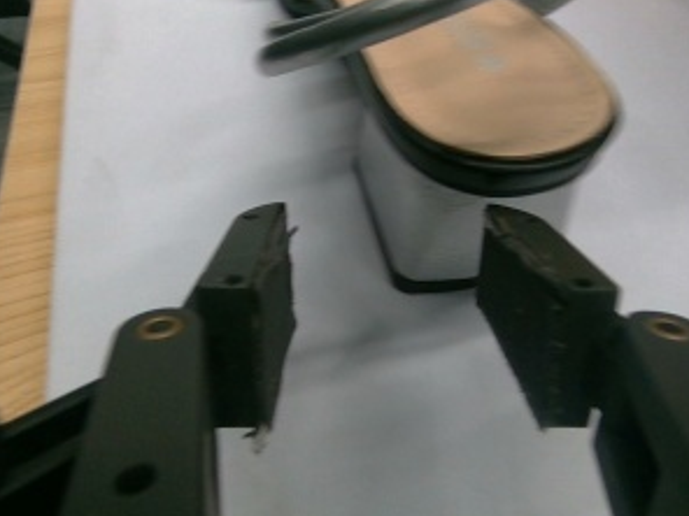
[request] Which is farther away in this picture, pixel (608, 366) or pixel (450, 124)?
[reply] pixel (450, 124)
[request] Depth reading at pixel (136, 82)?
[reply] about 18.9 centimetres
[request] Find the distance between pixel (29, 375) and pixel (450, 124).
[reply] about 13.7 centimetres
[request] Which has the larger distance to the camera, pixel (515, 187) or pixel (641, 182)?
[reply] pixel (641, 182)
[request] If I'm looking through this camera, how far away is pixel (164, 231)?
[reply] about 15.3 centimetres
